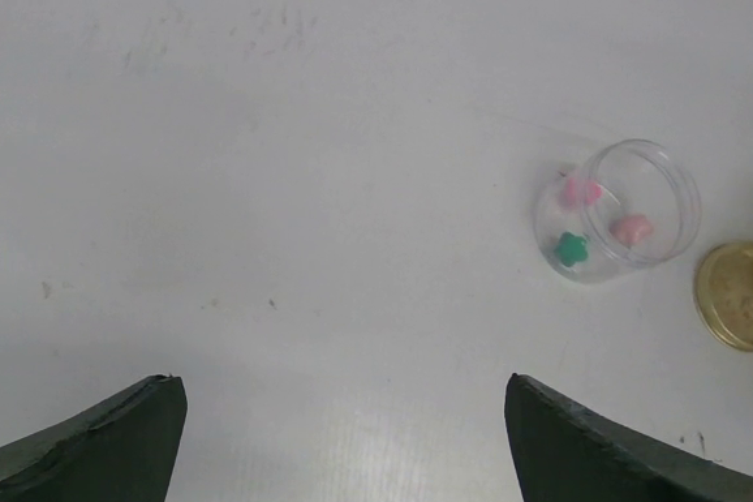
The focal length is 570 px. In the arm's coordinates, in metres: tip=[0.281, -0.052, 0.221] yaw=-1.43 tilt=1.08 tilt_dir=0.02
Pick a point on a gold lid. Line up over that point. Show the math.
Gold lid: at (748, 290)
Spot straight below the gripper: (271, 410)
Error right in the picture ≈ 0.347 m
Error up in the picture ≈ 0.090 m
Picture right, in the arm's axes = (cos(yaw), sin(yaw)) = (cos(-1.43), sin(-1.43)) = (0.140, -0.990)
Picture up, in the arm's axes = (-sin(yaw), cos(yaw)) = (0.990, 0.140)
Move = error right × picture right + error up × picture up = 0.347 × (0.140, -0.990) + 0.090 × (0.990, 0.140) = (0.138, -0.331) m
Goal = tip + move = (0.281, -0.052) + (0.138, -0.331) = (0.419, -0.383) m
Distance to move = √(0.138² + (-0.331)²) = 0.359 m
Lined up before moving (within 0.02 m)? 0.359 ≥ 0.02, so no
